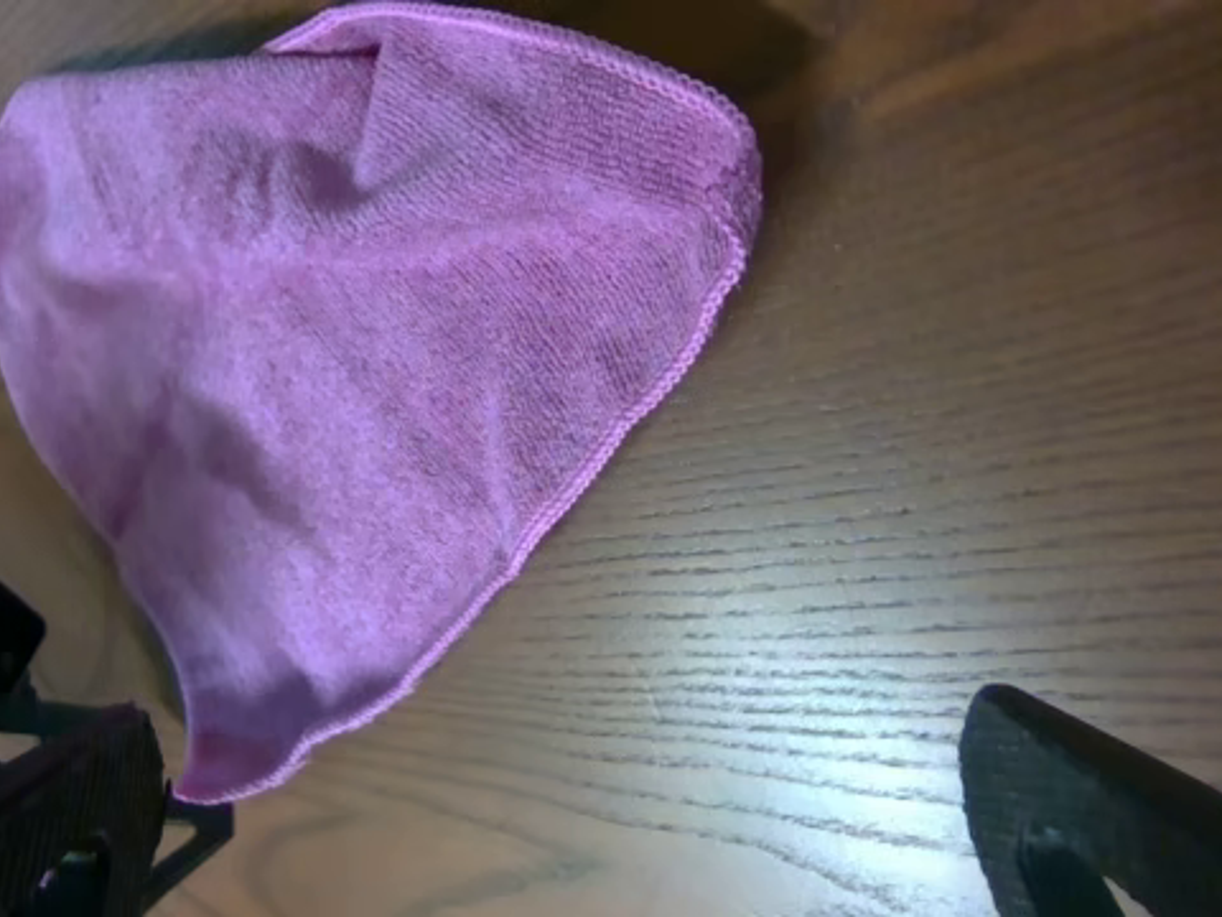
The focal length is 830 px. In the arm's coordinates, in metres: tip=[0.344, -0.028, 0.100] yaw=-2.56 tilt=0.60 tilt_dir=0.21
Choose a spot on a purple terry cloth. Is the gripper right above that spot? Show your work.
Purple terry cloth: at (360, 250)
Going straight down, the gripper lands at: (814, 519)
Gap right in the picture ≈ -0.121 m
Gap up in the picture ≈ 0.059 m
Picture right, in the arm's axes = (cos(yaw), sin(yaw)) = (cos(-2.56), sin(-2.56)) = (-0.836, -0.549)
Picture up, in the arm's axes = (-sin(yaw), cos(yaw)) = (0.549, -0.836)
Move = gap right × picture right + gap up × picture up = -0.121 × (-0.836, -0.549) + 0.059 × (0.549, -0.836) = (0.134, 0.017) m
Goal = tip + move = (0.344, -0.028) + (0.134, 0.017) = (0.478, -0.011) m
Length of the move = √(0.134² + 0.017²) = 0.135 m
Lined up (within 0.02 m)? 0.135 ≥ 0.02, so no
